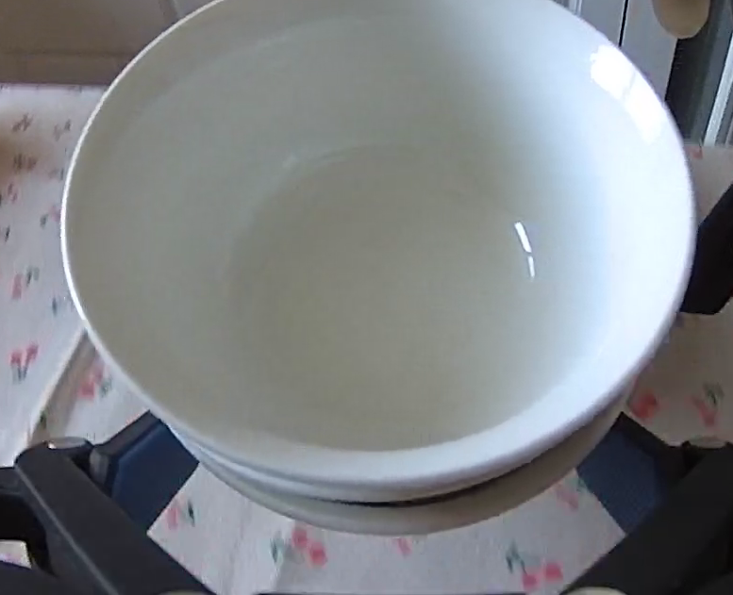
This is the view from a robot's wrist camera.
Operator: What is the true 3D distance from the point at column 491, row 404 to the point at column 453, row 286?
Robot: Roughly 2.8 cm.
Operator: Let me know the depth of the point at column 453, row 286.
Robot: Roughly 14.7 cm.
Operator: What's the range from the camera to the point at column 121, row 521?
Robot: Roughly 8.1 cm.
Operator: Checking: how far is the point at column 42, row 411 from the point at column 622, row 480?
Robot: Roughly 22.9 cm.
